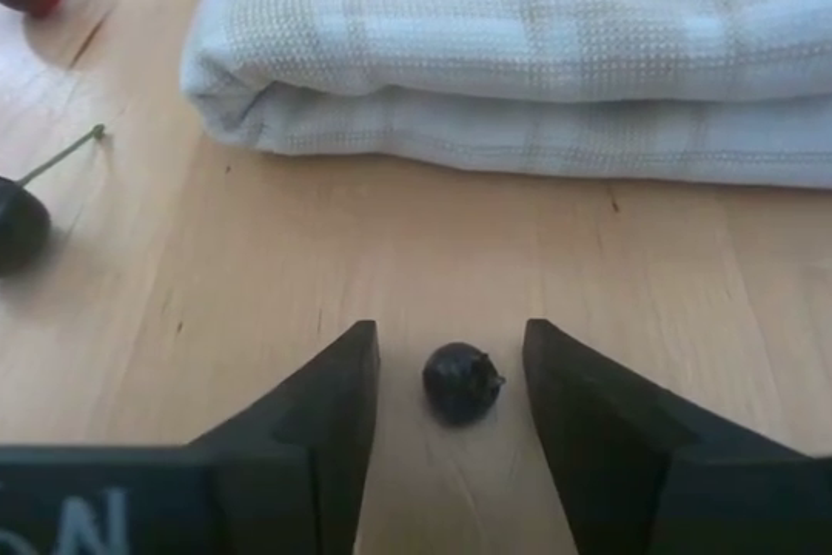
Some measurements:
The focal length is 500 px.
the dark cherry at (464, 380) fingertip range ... 0.006 m
